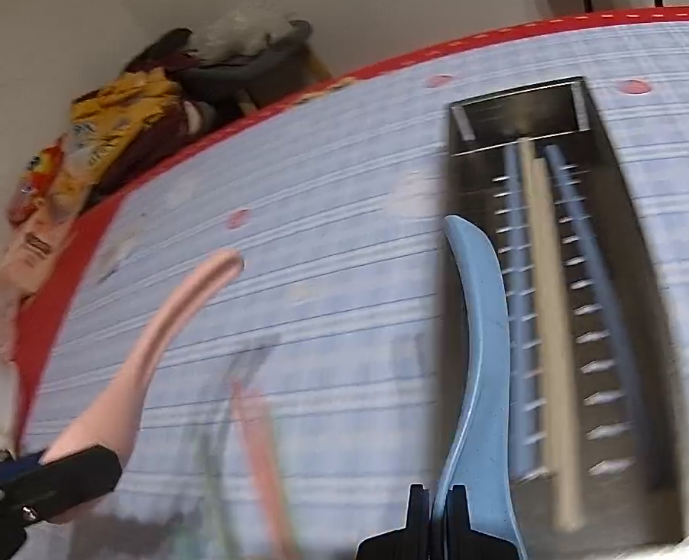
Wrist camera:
Figure out whether pixel 69,477 or pixel 473,83 is nearer the camera.
A) pixel 69,477
B) pixel 473,83
Answer: A
Tell me the distance between pixel 522,180 and pixel 567,150.
A) 4.1 centimeters
B) 6.3 centimeters
Answer: A
Pixel 473,83 from pixel 577,337, distance?
A) 27.8 centimeters
B) 13.8 centimeters
C) 56.1 centimeters
Answer: A
What distance separates pixel 296,261 from the camera?
A) 80.9 centimeters
B) 33.9 centimeters
C) 21.9 centimeters
D) 52.4 centimeters
Answer: B
